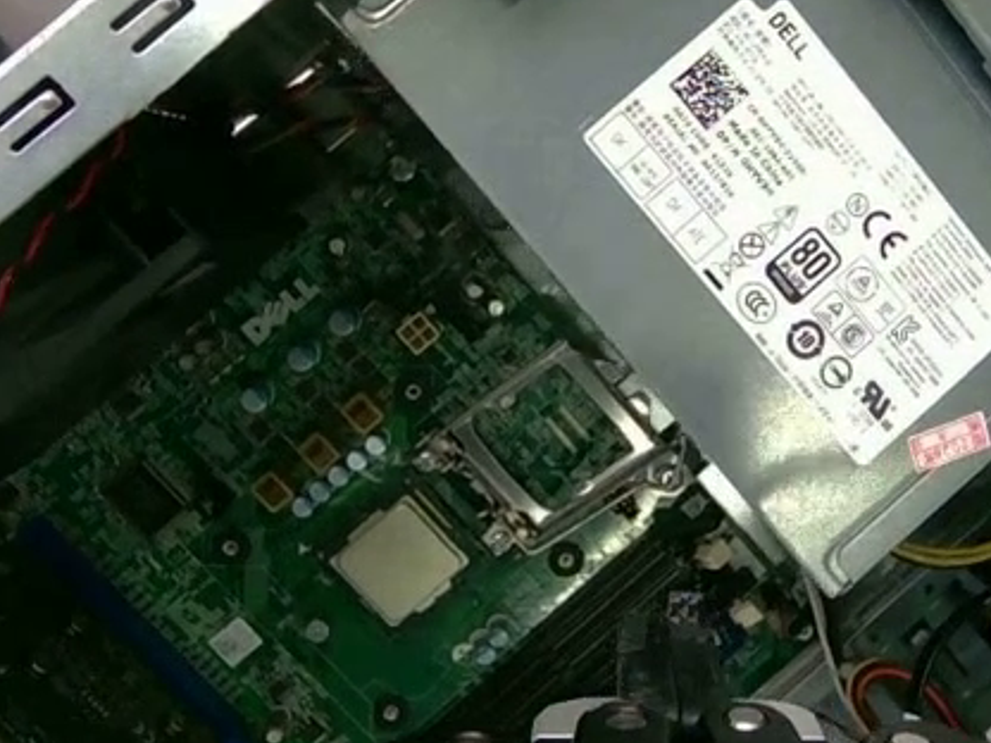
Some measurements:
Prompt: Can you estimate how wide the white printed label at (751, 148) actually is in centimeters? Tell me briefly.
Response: 4.3 cm

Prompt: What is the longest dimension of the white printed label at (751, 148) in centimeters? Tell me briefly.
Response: It comes to about 7.7 cm.

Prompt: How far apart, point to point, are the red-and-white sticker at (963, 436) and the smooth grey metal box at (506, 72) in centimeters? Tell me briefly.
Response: Straight line: 10.5 cm.

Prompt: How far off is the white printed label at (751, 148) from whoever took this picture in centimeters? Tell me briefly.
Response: About 16.3 cm from the camera.

